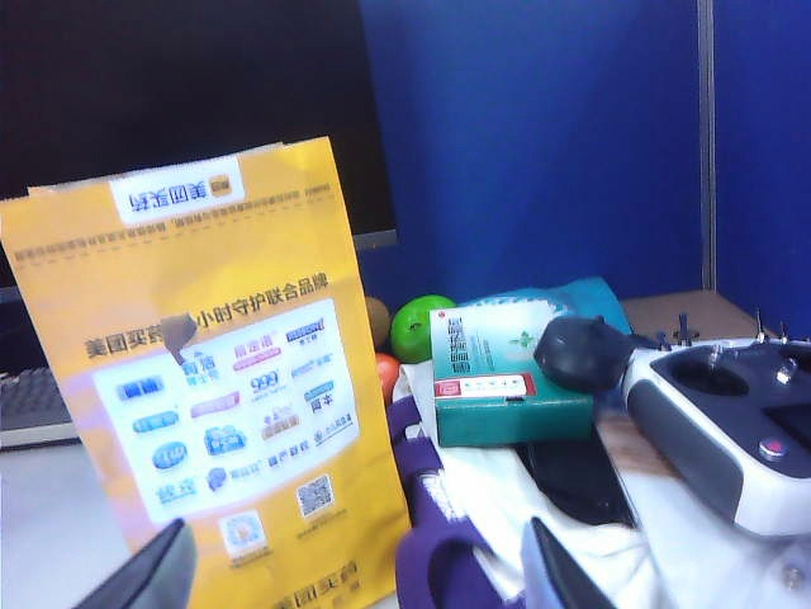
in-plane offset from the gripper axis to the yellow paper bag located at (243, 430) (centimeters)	left: 7.9, then down: 12.4
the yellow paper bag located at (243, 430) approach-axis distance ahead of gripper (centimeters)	14.9
